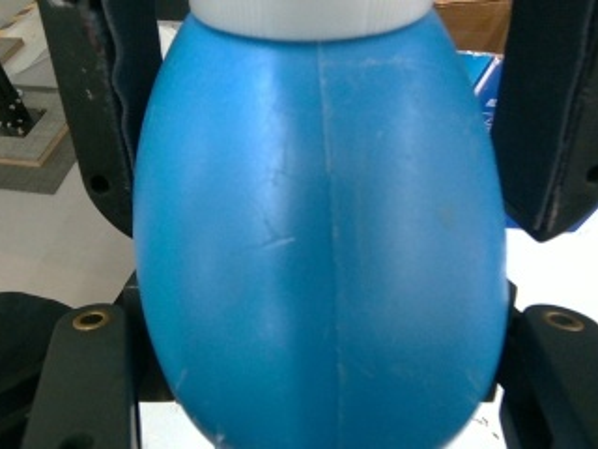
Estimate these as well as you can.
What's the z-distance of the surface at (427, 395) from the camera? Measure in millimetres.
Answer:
It's 63 millimetres away.
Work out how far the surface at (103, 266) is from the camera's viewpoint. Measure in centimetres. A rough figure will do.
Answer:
Depth: 109 centimetres.
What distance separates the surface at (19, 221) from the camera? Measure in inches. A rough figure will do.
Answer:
Looks like 46 inches.
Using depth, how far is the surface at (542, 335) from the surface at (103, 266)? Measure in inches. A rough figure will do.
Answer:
It comes to 47 inches.
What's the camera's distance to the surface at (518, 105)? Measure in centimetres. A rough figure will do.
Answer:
It's 9 centimetres away.
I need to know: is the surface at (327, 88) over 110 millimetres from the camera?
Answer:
No
